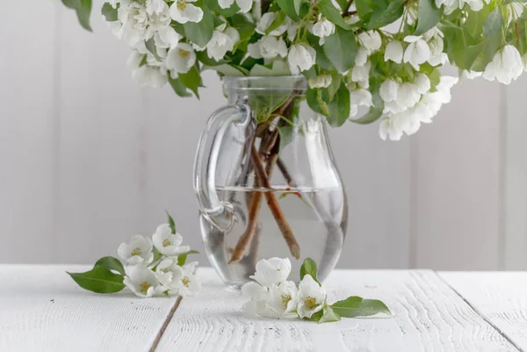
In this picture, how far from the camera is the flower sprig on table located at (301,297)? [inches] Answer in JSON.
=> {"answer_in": 34.7}
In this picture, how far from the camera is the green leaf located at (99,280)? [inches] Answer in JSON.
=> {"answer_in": 38.8}
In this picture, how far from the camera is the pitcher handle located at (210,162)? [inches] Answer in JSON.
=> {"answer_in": 37.4}
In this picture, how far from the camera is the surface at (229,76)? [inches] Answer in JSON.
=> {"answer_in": 39.0}
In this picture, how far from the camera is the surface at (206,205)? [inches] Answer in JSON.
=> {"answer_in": 37.4}
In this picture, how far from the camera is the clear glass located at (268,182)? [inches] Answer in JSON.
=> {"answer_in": 37.8}
